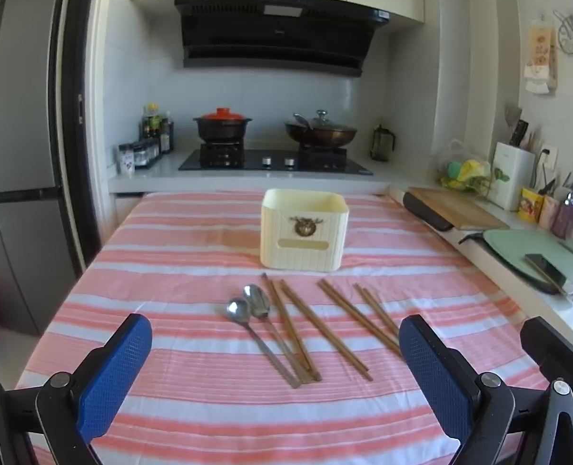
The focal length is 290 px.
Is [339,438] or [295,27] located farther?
[295,27]

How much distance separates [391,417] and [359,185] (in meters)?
0.861

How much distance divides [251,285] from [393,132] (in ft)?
4.162

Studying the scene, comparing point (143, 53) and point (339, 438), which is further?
point (143, 53)

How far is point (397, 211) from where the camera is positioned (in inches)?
36.59

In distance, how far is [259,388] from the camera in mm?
319

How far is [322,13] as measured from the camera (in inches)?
39.01

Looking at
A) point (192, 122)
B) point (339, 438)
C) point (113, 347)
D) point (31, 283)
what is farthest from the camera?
point (192, 122)

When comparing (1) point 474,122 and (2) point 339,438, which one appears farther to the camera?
(1) point 474,122

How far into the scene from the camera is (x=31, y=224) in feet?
2.728

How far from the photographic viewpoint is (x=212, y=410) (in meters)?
0.281

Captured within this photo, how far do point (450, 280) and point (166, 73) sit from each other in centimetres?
149.0

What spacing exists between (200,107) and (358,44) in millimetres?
853

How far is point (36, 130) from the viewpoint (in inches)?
27.53

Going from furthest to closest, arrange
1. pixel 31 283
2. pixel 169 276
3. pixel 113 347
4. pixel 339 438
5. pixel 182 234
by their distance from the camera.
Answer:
pixel 31 283, pixel 182 234, pixel 169 276, pixel 339 438, pixel 113 347

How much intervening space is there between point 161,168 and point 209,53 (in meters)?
0.620

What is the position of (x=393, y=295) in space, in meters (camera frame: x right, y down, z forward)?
(0.199, 0.117, 0.511)

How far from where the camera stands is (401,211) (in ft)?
3.061

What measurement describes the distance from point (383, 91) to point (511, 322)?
55.47 inches

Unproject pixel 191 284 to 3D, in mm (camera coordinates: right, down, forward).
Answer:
(-170, 93, 501)

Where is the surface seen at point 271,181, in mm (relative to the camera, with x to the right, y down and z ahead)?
(-50, -172, 987)

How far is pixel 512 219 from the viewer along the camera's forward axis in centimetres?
81.9

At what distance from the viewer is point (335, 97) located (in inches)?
56.63
